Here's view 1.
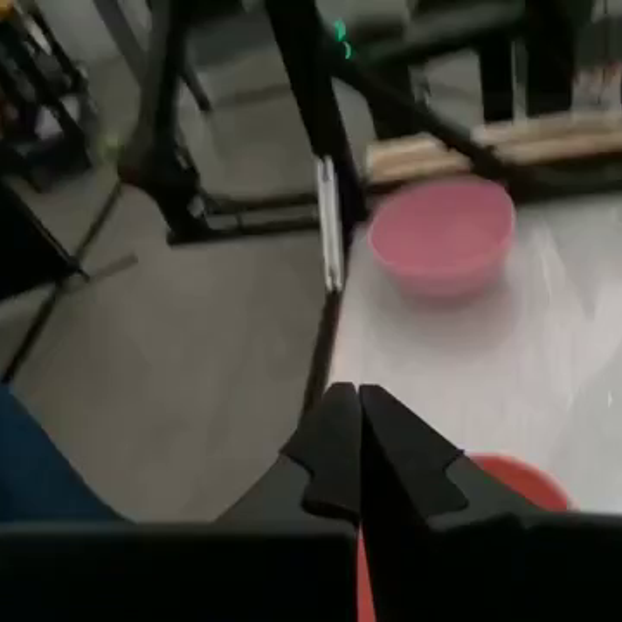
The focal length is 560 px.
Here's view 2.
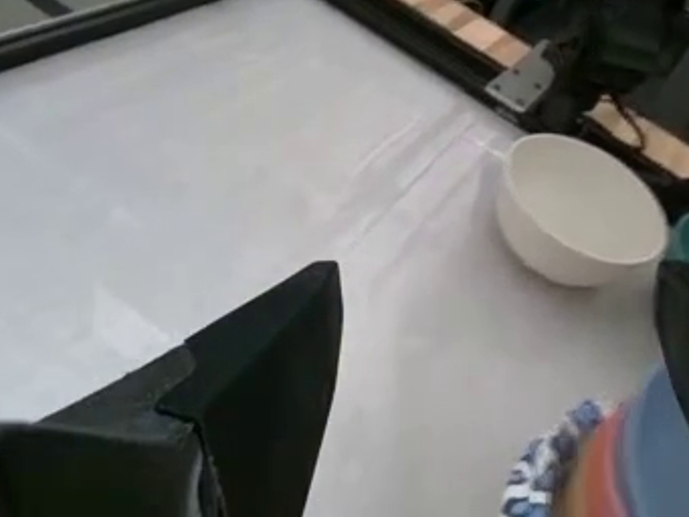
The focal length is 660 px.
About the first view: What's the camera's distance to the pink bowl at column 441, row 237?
Its depth is about 24.2 inches.
